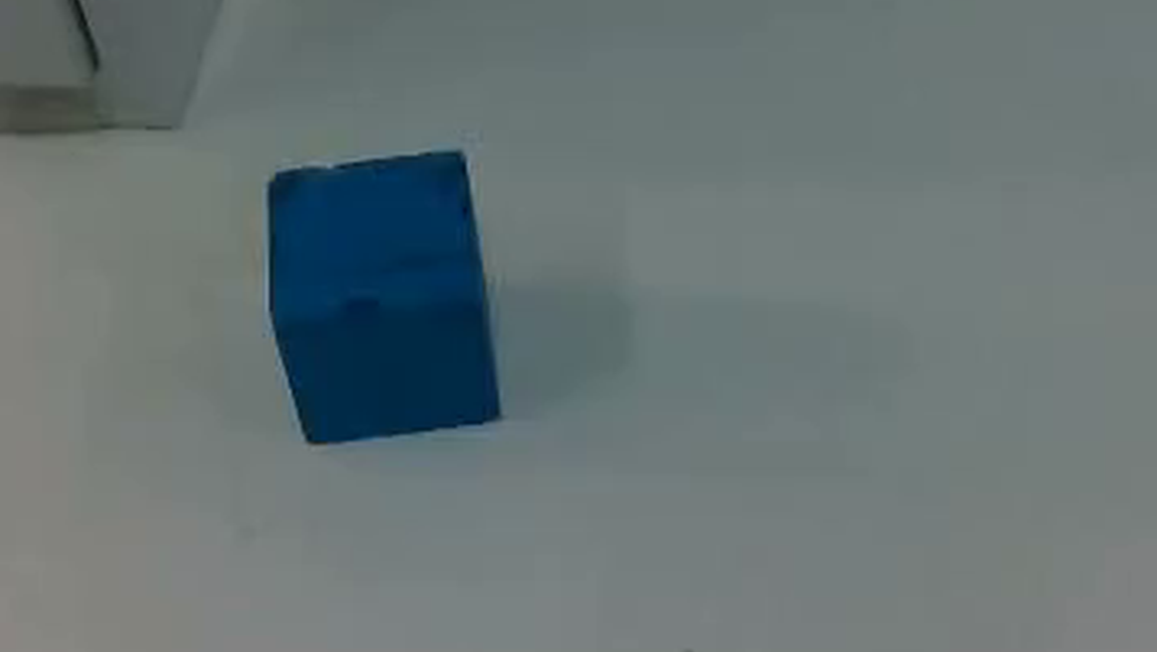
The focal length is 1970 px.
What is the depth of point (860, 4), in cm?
59.1
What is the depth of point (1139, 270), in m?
0.52
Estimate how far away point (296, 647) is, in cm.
45.4
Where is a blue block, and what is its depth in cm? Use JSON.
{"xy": [380, 319], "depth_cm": 45.7}
